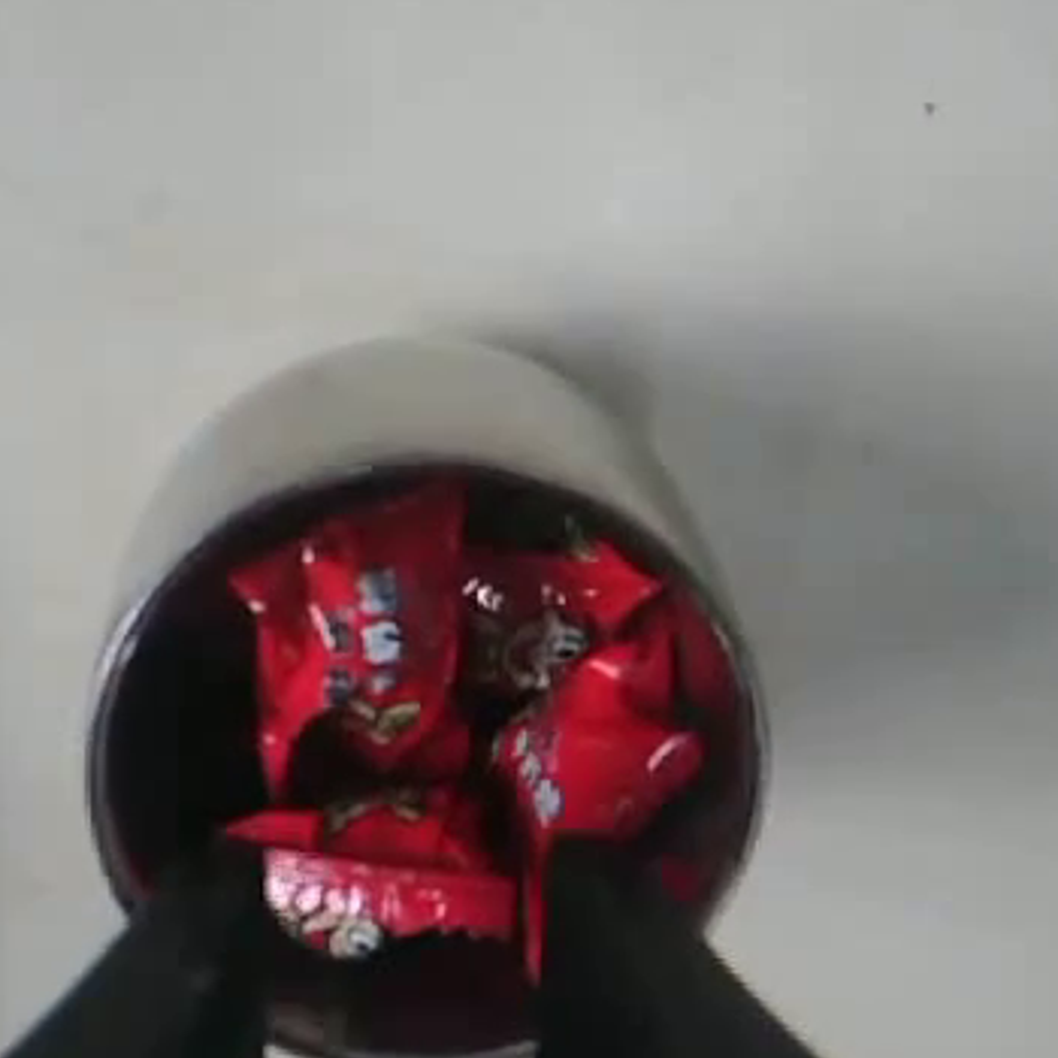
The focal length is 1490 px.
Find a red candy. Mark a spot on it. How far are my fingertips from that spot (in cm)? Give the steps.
Where the fingertips would meet: pixel (406, 944), depth ≈ 12.0 cm
Red candy: pixel (355, 609), depth ≈ 14.8 cm
Forward = object depth - fingertip depth = 14.8 - 12.0 = 2.8 cm
Right of the fingertips ≈ -0.5 cm
Down from the fingertips ≈ -2.6 cm
Distance = √(forward² + right² + down²) = √(2.8² + (-0.5)² + (-2.6)²) = 3.9 cm
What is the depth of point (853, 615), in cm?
22.4
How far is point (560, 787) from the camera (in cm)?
15.4
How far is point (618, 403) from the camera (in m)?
0.214
